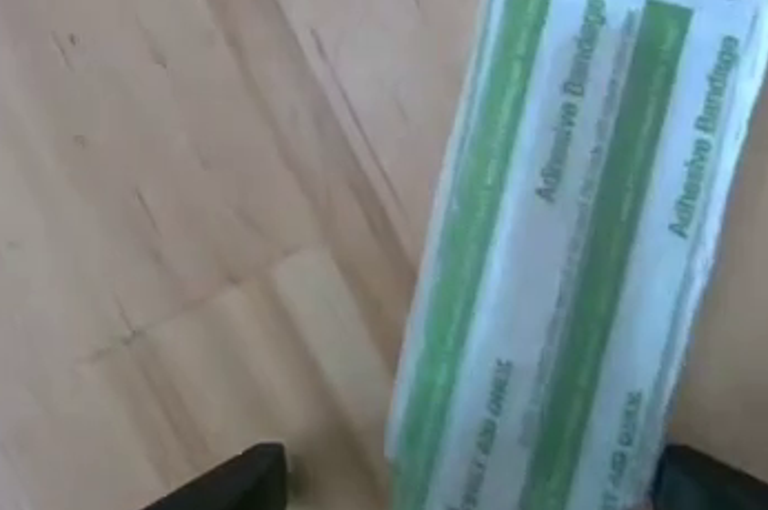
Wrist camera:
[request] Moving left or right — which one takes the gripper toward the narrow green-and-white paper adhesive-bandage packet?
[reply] Right.
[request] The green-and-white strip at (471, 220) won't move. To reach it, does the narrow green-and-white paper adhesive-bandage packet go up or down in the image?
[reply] Down.
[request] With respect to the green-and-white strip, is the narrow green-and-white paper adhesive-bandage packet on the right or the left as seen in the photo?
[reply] Right.
